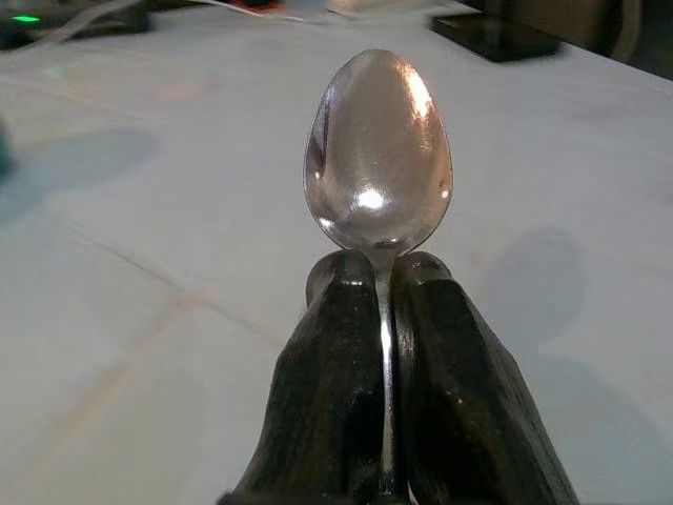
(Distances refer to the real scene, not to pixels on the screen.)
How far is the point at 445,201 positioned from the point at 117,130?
0.885 ft

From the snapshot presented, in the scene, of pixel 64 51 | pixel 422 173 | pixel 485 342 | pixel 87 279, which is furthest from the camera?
pixel 64 51

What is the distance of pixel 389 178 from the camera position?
0.377 ft

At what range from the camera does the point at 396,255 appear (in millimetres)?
112

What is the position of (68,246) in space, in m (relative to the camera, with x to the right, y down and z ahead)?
(-0.124, 0.000, 0.198)

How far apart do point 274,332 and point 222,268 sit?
45mm

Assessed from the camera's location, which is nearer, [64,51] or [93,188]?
[93,188]

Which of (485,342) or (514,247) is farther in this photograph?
(514,247)

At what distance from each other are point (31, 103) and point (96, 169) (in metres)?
0.167

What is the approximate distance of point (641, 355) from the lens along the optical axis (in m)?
0.139

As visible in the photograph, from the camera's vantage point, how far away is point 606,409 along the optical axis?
0.125 metres

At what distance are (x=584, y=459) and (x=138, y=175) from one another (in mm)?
247

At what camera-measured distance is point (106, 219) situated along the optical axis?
215 millimetres

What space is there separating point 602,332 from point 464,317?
4.19 inches

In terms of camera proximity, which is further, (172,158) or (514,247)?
(172,158)

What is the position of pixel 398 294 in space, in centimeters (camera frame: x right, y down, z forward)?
(1.2, 0.9, 8.1)

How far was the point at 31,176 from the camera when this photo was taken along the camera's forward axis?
0.835 feet

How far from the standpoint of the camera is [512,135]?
0.270 metres

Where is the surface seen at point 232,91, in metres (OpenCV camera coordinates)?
(-0.086, -0.128, 0.354)

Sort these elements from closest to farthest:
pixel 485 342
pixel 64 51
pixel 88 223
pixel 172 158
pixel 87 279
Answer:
pixel 485 342, pixel 87 279, pixel 88 223, pixel 172 158, pixel 64 51

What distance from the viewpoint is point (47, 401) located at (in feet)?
0.442

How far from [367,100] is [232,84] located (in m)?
0.284

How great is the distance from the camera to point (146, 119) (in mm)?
315
